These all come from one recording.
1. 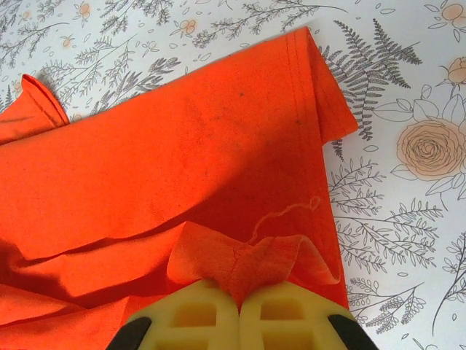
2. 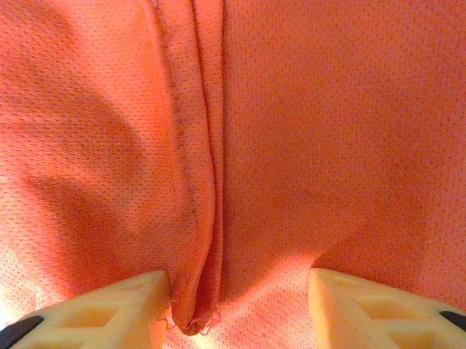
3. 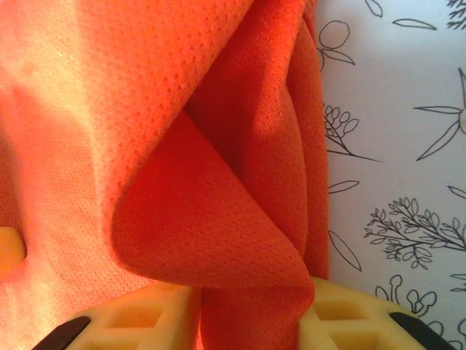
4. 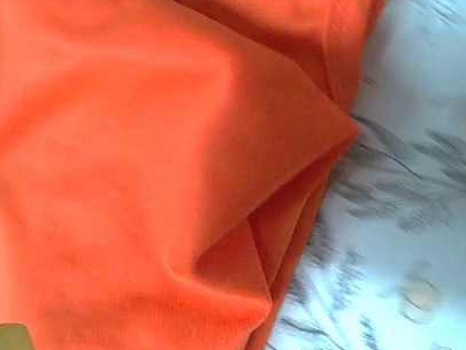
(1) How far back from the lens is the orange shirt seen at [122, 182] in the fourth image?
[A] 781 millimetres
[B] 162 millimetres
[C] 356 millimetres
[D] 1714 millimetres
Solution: B
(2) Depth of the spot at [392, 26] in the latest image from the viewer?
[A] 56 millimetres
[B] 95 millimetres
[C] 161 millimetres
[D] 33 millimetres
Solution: C
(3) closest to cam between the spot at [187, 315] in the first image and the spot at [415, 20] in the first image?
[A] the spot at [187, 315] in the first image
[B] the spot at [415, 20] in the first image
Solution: A
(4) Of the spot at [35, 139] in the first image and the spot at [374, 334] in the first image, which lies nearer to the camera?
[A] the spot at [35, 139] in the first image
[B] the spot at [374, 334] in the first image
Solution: B
